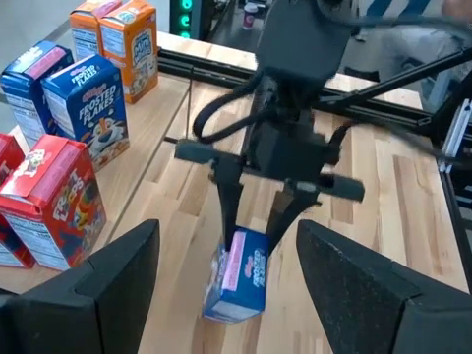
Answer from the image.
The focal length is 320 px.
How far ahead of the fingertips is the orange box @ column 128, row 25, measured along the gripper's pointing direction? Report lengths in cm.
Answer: About 34.8 cm
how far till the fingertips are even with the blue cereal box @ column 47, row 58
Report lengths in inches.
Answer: About 10.4 in
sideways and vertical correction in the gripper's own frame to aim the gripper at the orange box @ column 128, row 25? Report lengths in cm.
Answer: Left by 10.7 cm and up by 10.2 cm
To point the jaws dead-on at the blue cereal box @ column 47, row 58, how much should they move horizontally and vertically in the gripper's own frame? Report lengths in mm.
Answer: Left by 177 mm and up by 62 mm
